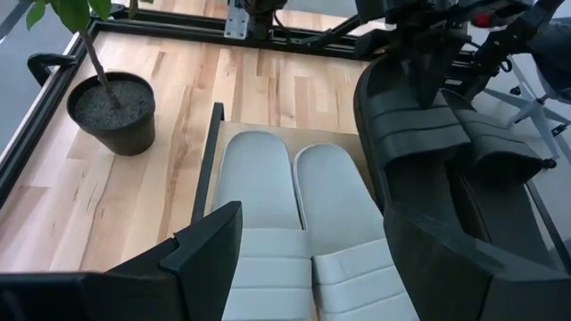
**Question:** Estimate the distance from the fingertips to the strap at pixel (270, 291). Answer in centimeters. Round it.
**Answer:** 17cm.

**Question:** The gripper needs to line up with the black slide at pixel (452, 165); what side-to-side move does that take (centimeters)? Round it.
**Answer:** 19cm to the right.

